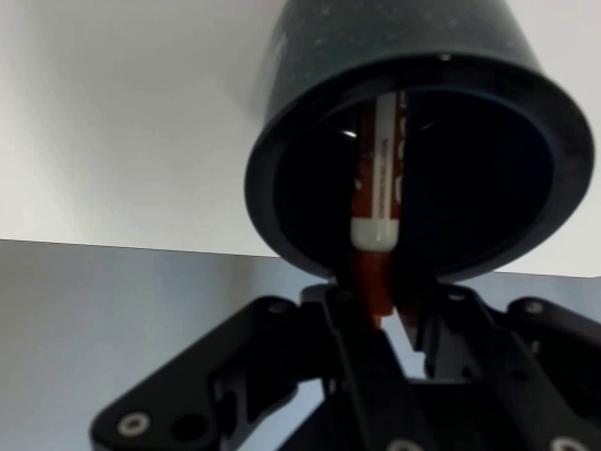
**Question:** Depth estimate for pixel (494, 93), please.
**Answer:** about 11.4 cm

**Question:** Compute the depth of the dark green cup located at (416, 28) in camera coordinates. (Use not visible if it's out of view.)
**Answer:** about 11.4 cm

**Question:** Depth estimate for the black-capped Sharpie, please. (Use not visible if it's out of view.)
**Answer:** not visible

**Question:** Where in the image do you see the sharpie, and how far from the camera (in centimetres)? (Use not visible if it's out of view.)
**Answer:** (378, 175), 15.3 cm

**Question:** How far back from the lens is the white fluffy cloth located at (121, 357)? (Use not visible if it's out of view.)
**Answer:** not visible

